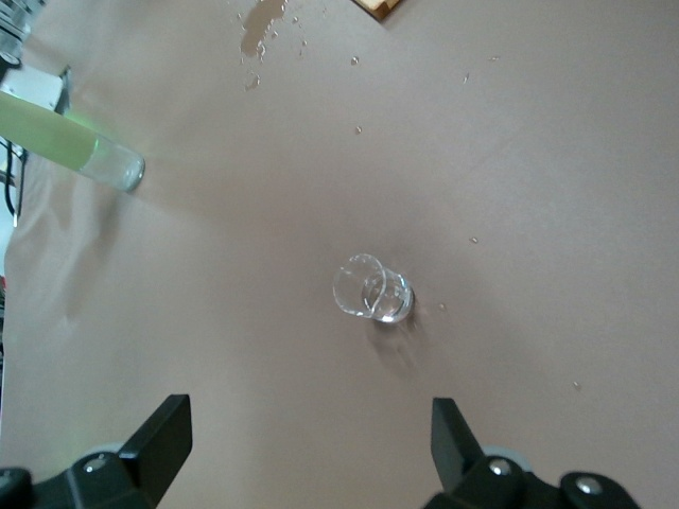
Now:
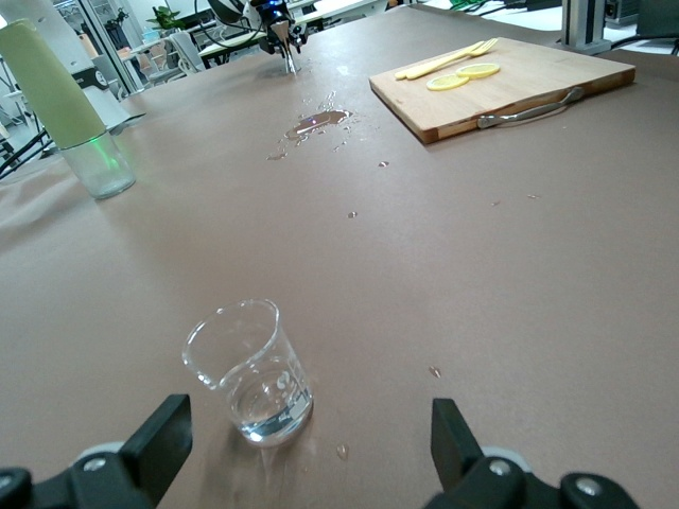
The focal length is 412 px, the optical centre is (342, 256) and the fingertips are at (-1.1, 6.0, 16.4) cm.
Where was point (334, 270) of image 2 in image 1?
[372, 189]
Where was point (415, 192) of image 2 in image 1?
[397, 86]
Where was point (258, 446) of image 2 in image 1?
[395, 323]
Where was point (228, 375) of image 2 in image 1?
[375, 305]
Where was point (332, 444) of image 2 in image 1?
[434, 305]
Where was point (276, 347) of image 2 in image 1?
[388, 278]
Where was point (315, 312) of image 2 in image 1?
[378, 227]
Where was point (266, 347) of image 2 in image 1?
[384, 282]
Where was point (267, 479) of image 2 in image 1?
[410, 336]
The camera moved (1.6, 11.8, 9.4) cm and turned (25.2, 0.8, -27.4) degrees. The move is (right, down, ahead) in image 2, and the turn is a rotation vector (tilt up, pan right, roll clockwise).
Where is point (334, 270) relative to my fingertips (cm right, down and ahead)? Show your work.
Match in image 1: (372, 189)
Lens distortion: small
Without the rotation = (372, 189) rotated by (-25.2, -0.8, 27.4) degrees = (351, 388)
Shift in y = 388 - 270 = 118 px
Pixels from centre = 388 - 256 = 132 px
Depth = (focal length * move down - pixels from centre * move ahead) / shift = (412 * 11.8 - 132 * 9.4) / 118 = (4861.6 - 1240.8) / 118 = 3620.8 / 118 = 30.7 cm
Right of the camera = (x - centre x) * depth / focal length = (334 - 342) * 30.7 / 412 = -0.6 cm
Down from the camera = (y - centre y) * depth / focal length = (270 - 256) * 30.7 / 412 = 1.0 cm
Offset = (right, down, depth) - fingertips = (-0.6, 1.0, 30.7) - (-1.1, 6.0, 16.4) = (0.5, -5.0, 14.3) cm
Would the fingertips close on that exact spot? no
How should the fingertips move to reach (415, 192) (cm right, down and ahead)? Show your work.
Match in image 1: (397, 86)
Lens distortion: small
Without the rotation = (397, 86) rotated by (-25.2, -0.8, 27.4) degrees = (414, 309)
Shift in y = 309 - 192 = 117 px
Pixels from centre = 309 - 256 = 53 px
Depth = (focal length * move down - pixels from centre * move ahead) / shift = (412 * 11.8 - 53 * 9.4) / 117 = (4861.6 - 498.2) / 117 = 4363.4 / 117 = 37.3 cm
Right of the camera = (x - centre x) * depth / focal length = (415 - 342) * 37.3 / 412 = 6.6 cm
Down from the camera = (y - centre y) * depth / focal length = (192 - 256) * 37.3 / 412 = -5.8 cm
Offset = (right, down, depth) - fingertips = (6.6, -5.8, 37.3) - (-1.1, 6.0, 16.4) = (7.7, -11.8, 20.9) cm
Would the fingertips close on that exact spot? no
